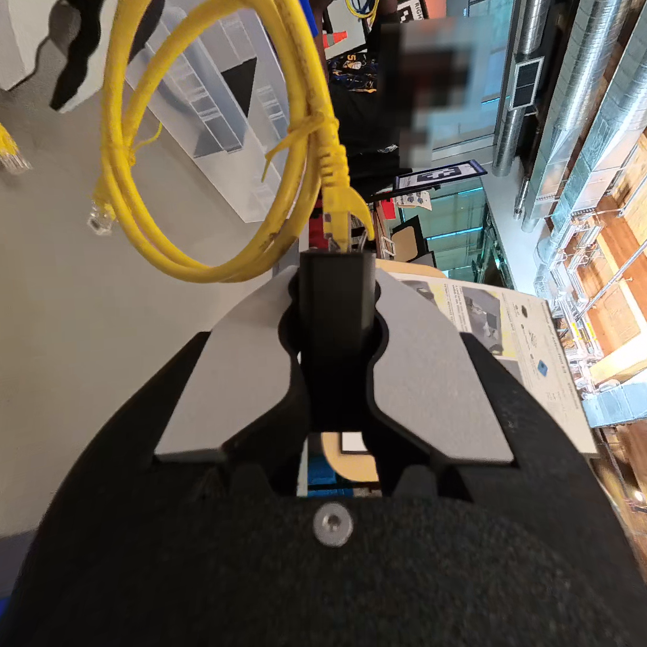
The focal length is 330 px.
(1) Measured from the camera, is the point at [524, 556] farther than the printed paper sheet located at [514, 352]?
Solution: no
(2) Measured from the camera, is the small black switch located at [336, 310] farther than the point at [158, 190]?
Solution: no
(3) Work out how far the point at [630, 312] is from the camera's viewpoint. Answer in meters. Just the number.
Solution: 3.981
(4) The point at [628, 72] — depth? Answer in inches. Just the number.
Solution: 94.8
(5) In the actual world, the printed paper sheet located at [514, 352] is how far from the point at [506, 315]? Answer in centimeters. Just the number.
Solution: 7.1
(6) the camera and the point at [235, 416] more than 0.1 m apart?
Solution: no
